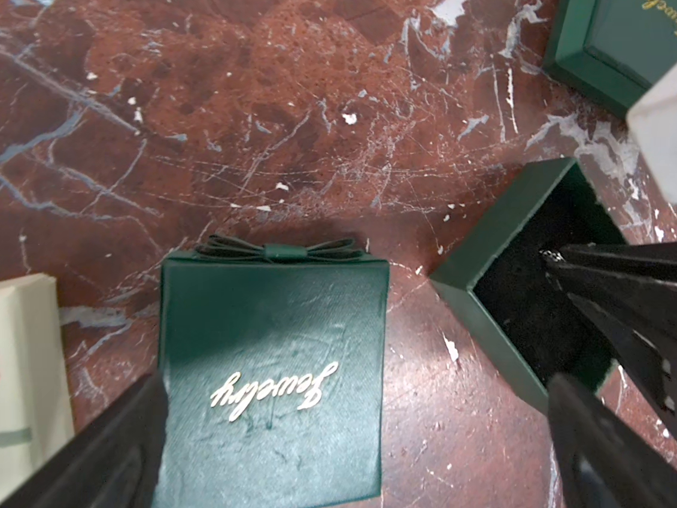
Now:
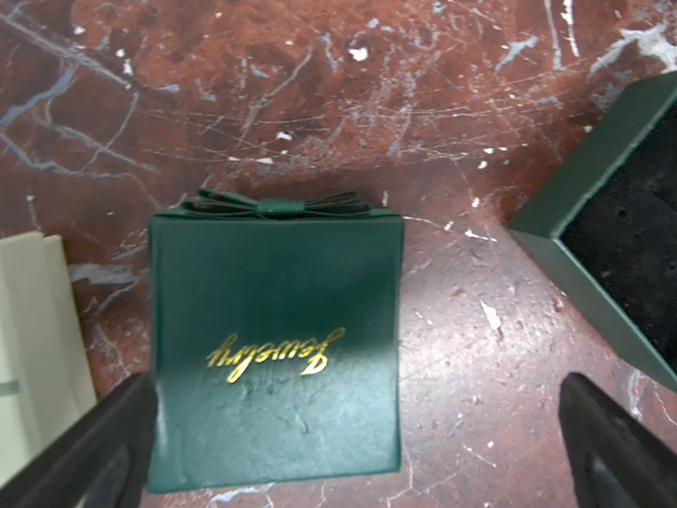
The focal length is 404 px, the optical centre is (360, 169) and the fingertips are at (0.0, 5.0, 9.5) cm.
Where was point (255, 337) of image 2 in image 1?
[257, 375]
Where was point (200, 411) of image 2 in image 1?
[202, 451]
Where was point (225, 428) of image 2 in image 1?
[224, 466]
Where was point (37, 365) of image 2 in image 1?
[44, 412]
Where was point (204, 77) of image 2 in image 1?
[212, 129]
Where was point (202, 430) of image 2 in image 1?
[202, 470]
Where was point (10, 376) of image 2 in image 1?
[23, 423]
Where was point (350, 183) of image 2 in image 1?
[338, 231]
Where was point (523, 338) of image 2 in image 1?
[475, 368]
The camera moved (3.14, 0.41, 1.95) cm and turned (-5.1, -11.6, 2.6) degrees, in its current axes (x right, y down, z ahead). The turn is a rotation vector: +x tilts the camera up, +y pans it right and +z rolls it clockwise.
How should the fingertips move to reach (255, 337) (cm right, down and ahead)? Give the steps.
In image 1: (257, 375)
Lens distortion: small
Corrected for the turn = (257, 375) rotated by (5.1, 11.6, -2.6) degrees = (351, 329)
Shift in x = 351 - 255 = 96 px
Pixels from centre = 351 - 360 = -9 px
Depth = (focal length * move right - pixels from centre * move ahead) / shift = (404 * 3.14 - (-9) * 1.95) / 96 = (1268.56 - (-17.55)) / 96 = 1286.11 / 96 = 13.4 cm
Right of the camera ≈ -3.5 cm
Down from the camera ≈ 5.2 cm
From the fingertips = (right, down, depth) - fingertips = (-3.5, 5.2, 13.4) - (0.0, 5.0, 9.5) = (-3.5, 0.2, 3.9) cm
Between the fingers? no
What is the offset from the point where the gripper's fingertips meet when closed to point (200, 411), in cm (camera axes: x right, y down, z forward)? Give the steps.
In image 1: (202, 451)
Lens distortion: small
Corrected for the turn = (202, 451) rotated by (5.1, 11.6, -2.6) degrees = (307, 392)
Shift in x = 307 - 200 = 107 px
Pixels from centre = 307 - 360 = -53 px
Depth = (focal length * move right - pixels from centre * move ahead) / shift = (404 * 3.14 - (-53) * 1.95) / 107 = (1268.56 - (-103.35)) / 107 = 1371.91 / 107 = 12.8 cm
Right of the camera ≈ -5.1 cm
Down from the camera ≈ 7.2 cm
From the fingertips = (right, down, depth) - fingertips = (-5.1, 7.2, 12.8) - (0.0, 5.0, 9.5) = (-5.1, 2.2, 3.3) cm
Between the fingers? no
